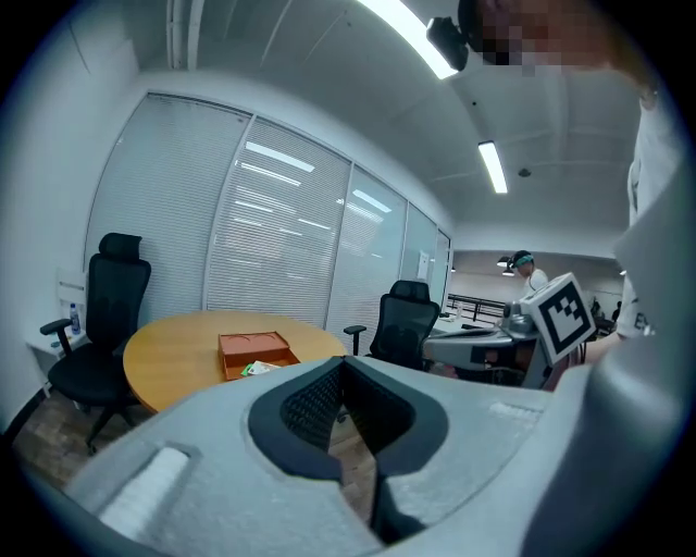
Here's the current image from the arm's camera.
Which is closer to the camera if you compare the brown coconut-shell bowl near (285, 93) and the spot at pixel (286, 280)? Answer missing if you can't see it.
missing

Do you have the container in sight? Write 1 for yes and 0 for no.
1

